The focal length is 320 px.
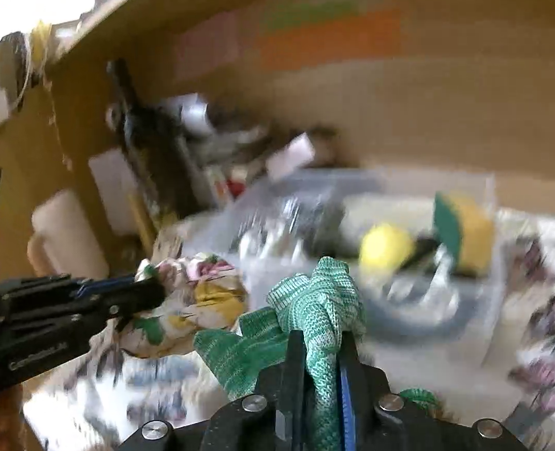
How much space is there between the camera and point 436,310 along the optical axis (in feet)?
0.587

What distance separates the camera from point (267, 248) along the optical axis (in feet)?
0.950

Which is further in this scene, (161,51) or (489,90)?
(161,51)

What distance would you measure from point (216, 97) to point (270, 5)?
7.22 inches

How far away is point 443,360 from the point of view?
191 mm

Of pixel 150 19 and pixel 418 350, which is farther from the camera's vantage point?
pixel 150 19

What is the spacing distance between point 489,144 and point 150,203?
455mm

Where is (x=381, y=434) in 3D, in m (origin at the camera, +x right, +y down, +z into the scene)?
(0.023, 0.048, 0.060)

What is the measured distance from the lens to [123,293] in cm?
16.9

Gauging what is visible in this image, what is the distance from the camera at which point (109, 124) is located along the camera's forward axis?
471 mm

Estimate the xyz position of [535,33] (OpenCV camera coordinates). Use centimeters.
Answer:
(28.7, -24.4, 23.3)

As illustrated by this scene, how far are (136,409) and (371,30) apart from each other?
48.1cm

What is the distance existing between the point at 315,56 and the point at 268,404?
0.437 m

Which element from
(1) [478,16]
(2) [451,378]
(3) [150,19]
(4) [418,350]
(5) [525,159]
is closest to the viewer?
(2) [451,378]

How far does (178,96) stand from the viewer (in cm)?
54.6

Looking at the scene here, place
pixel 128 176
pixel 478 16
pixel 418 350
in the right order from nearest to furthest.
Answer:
pixel 418 350
pixel 478 16
pixel 128 176

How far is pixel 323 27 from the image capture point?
0.372 metres

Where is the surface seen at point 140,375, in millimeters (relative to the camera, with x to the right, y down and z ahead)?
(-129, 130, 250)

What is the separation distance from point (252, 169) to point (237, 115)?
122mm

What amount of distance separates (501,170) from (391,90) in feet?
0.594

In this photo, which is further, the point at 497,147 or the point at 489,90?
the point at 497,147

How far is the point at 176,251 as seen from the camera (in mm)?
419

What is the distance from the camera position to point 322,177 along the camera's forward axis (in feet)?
1.153
